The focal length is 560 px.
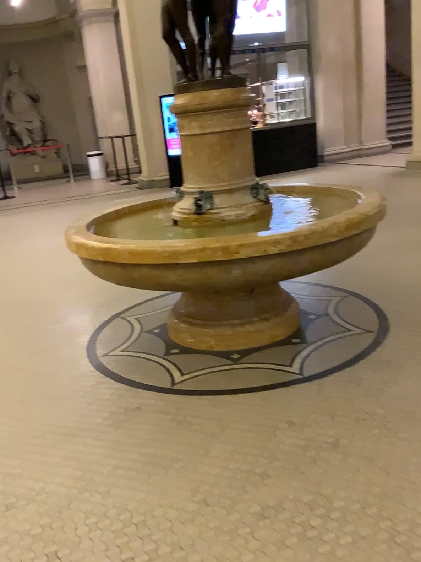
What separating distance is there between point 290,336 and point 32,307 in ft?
7.45

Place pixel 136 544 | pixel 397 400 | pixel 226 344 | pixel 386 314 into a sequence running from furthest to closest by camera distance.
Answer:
pixel 386 314, pixel 226 344, pixel 397 400, pixel 136 544

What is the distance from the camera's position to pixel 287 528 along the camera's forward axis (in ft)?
6.30

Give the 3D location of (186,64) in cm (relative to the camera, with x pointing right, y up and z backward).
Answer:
(-14, 127, -332)

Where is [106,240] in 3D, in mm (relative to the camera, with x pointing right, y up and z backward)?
(-577, 225, -3134)

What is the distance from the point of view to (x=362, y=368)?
2.98 m

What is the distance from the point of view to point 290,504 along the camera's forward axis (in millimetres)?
2034

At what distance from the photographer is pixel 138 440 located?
8.38 feet

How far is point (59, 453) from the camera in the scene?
2.50 meters

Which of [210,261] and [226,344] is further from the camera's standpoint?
[226,344]

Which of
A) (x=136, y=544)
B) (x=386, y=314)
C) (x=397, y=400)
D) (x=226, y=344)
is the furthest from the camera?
(x=386, y=314)

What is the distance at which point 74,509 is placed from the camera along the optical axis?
213 cm

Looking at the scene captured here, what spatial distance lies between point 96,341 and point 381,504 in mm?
2231

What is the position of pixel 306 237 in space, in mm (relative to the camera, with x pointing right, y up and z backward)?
(468, 211, -2760)

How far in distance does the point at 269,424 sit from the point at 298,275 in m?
0.77

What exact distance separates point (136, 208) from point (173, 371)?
1510mm

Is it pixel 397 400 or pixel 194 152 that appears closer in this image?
pixel 397 400

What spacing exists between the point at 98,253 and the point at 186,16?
4.66 feet

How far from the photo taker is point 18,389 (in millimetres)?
3179

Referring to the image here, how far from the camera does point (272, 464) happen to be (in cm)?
228

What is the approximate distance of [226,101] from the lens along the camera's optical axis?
10.6ft

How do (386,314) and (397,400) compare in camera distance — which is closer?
(397,400)

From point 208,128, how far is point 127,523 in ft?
7.04
